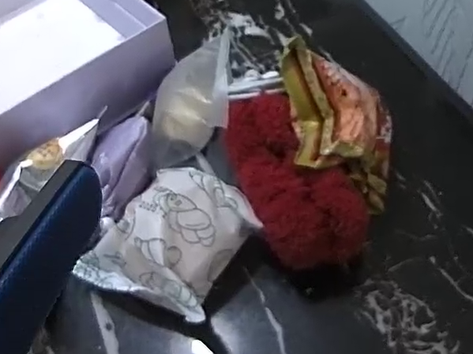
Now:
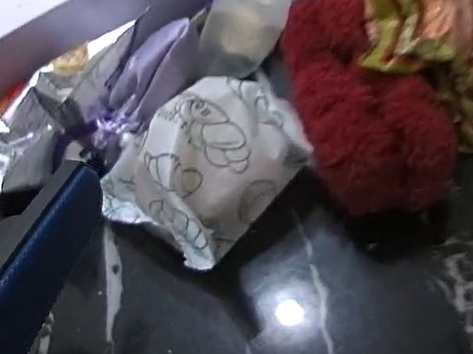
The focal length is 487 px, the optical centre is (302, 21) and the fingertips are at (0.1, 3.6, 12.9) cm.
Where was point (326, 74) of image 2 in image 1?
[267, 168]
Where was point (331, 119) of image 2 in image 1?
[277, 205]
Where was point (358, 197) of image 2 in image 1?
[300, 259]
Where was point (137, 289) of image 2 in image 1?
[131, 341]
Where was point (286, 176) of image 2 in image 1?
[239, 243]
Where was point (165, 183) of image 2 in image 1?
[158, 261]
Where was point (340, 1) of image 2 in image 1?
[272, 105]
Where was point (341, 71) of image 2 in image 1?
[278, 164]
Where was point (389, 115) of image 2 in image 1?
[319, 200]
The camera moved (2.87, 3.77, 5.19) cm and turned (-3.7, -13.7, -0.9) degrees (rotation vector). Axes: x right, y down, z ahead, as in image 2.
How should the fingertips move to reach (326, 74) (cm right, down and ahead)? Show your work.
Same point in image 1: (267, 168)
Lens distortion: too large to triangulate
Depth ≈ 18.3 cm
Right of the camera = (x − centre x) × depth ÷ focal length = (326 − 302) × 18.3 ÷ 487 = 0.9 cm
Down from the camera = (y − centre y) × depth ÷ focal length = (74 − 21) × 18.3 ÷ 487 = 2.0 cm
From the fingertips = (right, down, depth) − fingertips = (0.9, 2.0, 18.3) − (0.1, 3.6, 12.9) = (0.8, -1.6, 5.4) cm
Is that point where the fingertips would close? no
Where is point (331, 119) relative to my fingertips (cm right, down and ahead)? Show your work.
Same point in image 1: (277, 205)
Lens distortion: large, but it has little effect on this depth
Without the rotation = (277, 205) rotated by (3.7, 13.7, 0.9) degrees = (391, 173)
Shift in x = 391 − 331 = 60 px
Pixels from centre = 391 − 302 = 89 px
Depth = (focal length × move right − pixels from centre × move ahead) ÷ shift = (487 × 2.87 − 89 × 5.19) ÷ 60 = (1397.69 − 461.91) ÷ 60 = 935.78 ÷ 60 = 15.6 cm
Right of the camera = (x − centre x) × depth ÷ focal length = (331 − 302) × 15.6 ÷ 487 = 0.9 cm
Down from the camera = (y − centre y) × depth ÷ focal length = (119 − 21) × 15.6 ÷ 487 = 3.1 cm
From the fingertips = (right, down, depth) − fingertips = (0.9, 3.1, 15.6) − (0.1, 3.6, 12.9) = (0.8, -0.5, 2.7) cm
Is that point where the fingertips would close? no
